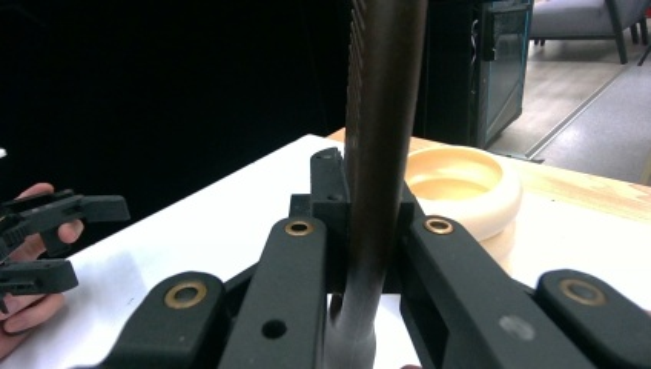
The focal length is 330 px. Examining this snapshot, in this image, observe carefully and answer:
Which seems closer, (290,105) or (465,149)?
(465,149)

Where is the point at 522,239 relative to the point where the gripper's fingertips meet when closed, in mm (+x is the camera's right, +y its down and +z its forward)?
(174, 45, 195)

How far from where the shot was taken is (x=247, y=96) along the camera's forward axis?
47.52 inches

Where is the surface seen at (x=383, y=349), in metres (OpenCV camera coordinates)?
(0.042, 0.121, 0.244)

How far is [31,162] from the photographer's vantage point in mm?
882

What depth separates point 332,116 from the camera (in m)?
1.50

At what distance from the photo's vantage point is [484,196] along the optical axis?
0.700 feet

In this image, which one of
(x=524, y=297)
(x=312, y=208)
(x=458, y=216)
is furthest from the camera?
(x=458, y=216)

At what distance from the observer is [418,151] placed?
0.28 meters

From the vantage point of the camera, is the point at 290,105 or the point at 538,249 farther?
the point at 290,105

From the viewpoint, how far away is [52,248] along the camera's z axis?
0.32 m

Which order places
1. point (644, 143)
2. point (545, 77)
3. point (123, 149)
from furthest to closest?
point (545, 77) > point (644, 143) > point (123, 149)

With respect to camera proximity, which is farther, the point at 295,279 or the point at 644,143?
the point at 644,143

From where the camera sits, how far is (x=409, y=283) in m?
0.08

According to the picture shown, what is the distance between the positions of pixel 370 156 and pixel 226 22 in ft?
3.90

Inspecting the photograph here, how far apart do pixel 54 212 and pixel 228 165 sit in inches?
37.54

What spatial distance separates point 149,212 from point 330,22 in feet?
3.25

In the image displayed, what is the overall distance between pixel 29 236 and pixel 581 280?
38.5cm

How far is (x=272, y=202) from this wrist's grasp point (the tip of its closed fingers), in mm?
340

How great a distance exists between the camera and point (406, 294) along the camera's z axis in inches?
3.35

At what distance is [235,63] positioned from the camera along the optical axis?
114.4cm

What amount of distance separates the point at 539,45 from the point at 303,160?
3844mm

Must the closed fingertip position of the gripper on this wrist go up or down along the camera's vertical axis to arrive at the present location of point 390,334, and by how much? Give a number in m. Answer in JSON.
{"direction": "down", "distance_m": 0.107}

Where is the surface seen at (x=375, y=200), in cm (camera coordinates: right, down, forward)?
(1.0, 0.3, 6.8)

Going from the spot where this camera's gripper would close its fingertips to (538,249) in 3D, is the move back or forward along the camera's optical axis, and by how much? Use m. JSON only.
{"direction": "forward", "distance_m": 0.181}

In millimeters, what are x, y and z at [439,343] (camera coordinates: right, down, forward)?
(25, 34, 71)

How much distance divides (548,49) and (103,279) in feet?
13.08
